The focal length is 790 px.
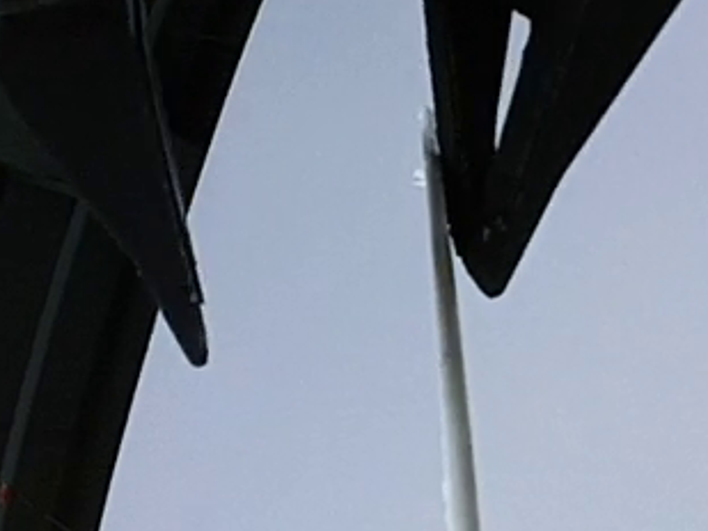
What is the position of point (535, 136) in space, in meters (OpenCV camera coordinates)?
(0.029, -0.021, 0.123)

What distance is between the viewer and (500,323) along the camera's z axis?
25.96 inches

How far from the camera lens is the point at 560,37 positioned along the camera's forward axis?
113 mm

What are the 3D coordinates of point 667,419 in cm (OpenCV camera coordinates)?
(24.2, 12.6, 57.7)

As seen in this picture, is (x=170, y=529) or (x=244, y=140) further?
(x=244, y=140)

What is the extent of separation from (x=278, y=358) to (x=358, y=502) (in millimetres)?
157

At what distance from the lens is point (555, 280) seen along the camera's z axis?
0.64m

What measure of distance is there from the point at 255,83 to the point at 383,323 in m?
0.31

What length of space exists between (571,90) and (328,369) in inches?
24.28

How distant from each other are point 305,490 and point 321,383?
3.99 inches

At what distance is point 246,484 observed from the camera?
2.420 ft

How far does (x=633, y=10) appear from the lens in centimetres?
10.8

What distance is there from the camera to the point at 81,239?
7.368ft

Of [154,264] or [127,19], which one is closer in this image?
[127,19]

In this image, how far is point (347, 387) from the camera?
2.320 feet

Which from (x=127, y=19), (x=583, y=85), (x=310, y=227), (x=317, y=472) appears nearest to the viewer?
(x=127, y=19)

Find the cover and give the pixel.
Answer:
(454,447)

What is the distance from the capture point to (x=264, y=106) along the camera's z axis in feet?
2.69
